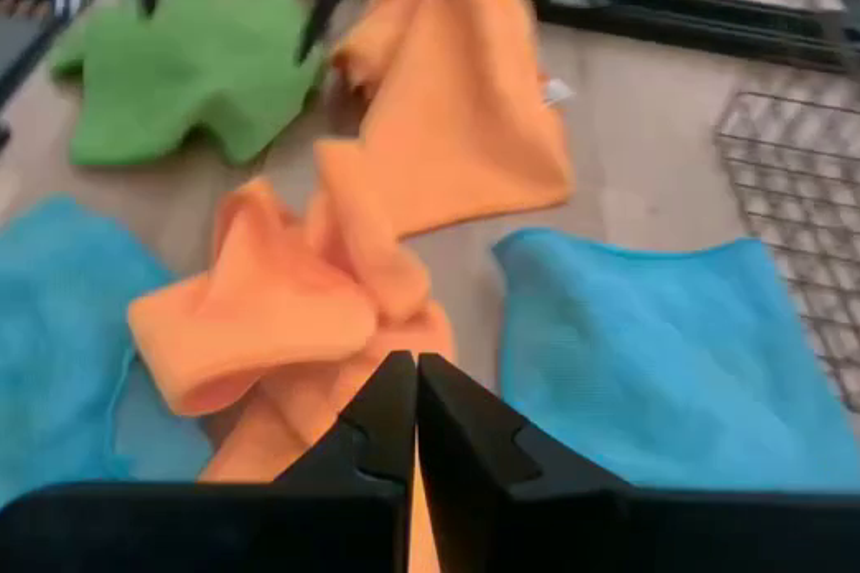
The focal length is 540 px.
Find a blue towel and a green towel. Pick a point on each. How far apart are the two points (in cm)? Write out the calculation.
Blue towel: at (659, 369), depth ≈ 25.2 cm
Green towel: at (188, 69), depth ≈ 33.7 cm
Difference in the image plane ≈ 30.7 cm
Depth difference = 33.7 − 25.2 = 8.5 cm
Straight-line distance = √(difference in the image plane² + depth difference²) = √(30.7² + 8.5²) = 31.9 cm
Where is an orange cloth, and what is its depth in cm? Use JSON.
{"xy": [272, 333], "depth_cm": 22.3}
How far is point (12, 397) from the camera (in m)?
0.229
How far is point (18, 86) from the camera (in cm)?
37.1
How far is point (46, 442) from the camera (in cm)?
22.3
